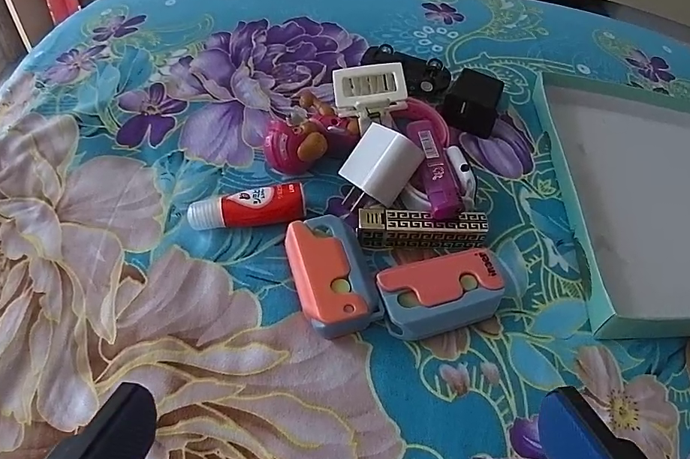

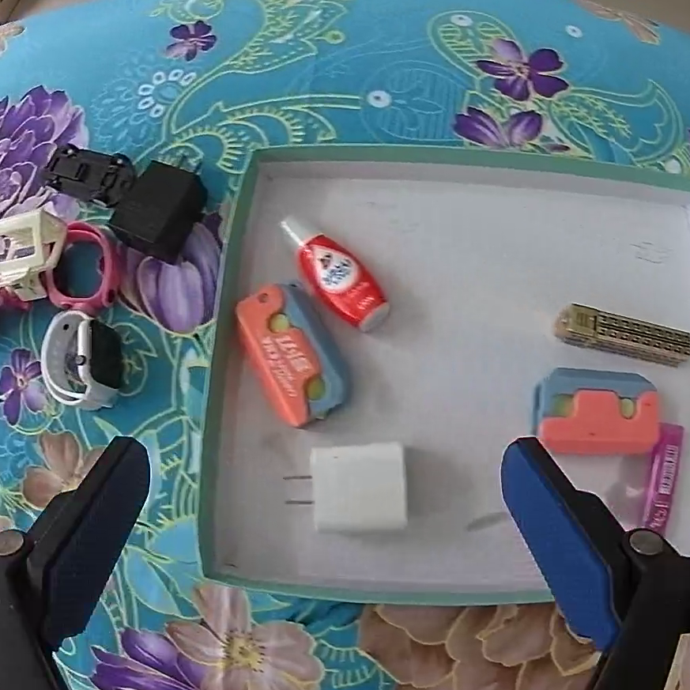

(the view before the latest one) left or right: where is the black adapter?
right
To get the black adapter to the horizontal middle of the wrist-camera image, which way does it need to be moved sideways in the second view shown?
right
